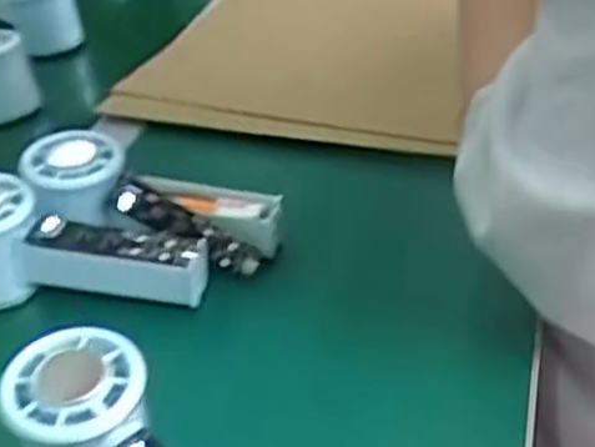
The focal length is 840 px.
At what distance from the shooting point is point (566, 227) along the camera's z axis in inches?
13.83

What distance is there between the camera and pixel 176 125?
0.615 metres

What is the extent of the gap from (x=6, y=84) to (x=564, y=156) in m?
0.460

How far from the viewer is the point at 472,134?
0.382m

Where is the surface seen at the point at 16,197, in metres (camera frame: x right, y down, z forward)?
(-0.154, -0.014, 0.465)

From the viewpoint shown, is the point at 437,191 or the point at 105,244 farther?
the point at 437,191

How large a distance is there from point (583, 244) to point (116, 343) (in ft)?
0.664

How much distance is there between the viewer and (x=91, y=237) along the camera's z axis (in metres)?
0.463

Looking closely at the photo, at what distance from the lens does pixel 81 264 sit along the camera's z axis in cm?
45.7

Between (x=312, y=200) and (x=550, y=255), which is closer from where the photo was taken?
(x=550, y=255)

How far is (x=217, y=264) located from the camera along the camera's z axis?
478mm

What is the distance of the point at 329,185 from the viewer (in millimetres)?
530

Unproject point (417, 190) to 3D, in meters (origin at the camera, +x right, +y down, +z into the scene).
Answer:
(0.073, -0.020, 0.514)

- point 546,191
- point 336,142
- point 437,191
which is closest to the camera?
point 546,191

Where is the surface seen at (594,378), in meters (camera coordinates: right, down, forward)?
(0.164, 0.086, 0.465)

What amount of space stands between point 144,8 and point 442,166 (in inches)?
23.55

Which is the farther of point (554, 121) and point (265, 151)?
point (265, 151)

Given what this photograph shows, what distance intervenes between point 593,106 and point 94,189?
0.270 m

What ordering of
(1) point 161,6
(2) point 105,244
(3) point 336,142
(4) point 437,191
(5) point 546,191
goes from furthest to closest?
(1) point 161,6 > (3) point 336,142 > (4) point 437,191 > (2) point 105,244 > (5) point 546,191

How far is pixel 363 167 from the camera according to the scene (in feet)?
1.798

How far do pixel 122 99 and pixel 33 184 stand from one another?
0.180 metres

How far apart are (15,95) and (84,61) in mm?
118

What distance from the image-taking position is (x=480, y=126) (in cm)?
37.8
